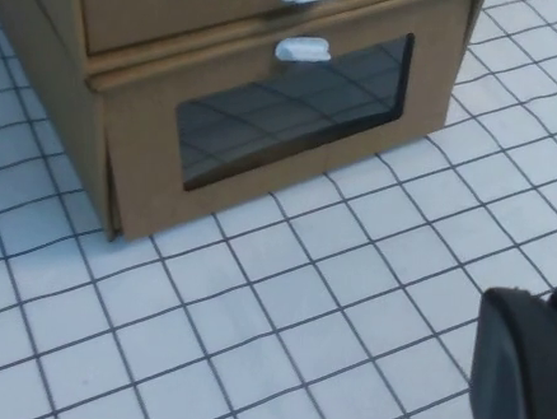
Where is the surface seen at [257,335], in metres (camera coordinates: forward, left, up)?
(0.493, 0.013, -0.080)

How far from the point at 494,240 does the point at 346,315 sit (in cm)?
12.8

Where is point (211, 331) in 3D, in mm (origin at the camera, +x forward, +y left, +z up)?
(492, 42, -77)

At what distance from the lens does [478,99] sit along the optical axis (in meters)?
0.646

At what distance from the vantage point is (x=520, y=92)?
2.152 feet

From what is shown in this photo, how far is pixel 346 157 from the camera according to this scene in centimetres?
58.2

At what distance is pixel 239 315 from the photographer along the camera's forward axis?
19.73 inches

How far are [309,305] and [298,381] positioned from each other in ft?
0.178

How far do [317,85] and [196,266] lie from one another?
0.482 feet

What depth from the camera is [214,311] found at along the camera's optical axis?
50.2 centimetres

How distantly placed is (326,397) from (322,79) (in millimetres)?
206

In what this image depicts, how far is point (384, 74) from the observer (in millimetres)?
547

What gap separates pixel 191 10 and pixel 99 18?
53 mm

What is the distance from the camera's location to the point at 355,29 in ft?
1.625

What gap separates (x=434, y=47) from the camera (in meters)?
0.545

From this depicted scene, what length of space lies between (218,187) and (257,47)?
110 mm

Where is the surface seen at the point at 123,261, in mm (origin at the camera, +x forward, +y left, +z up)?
(518, 104, -35)

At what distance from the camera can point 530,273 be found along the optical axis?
1.782 ft
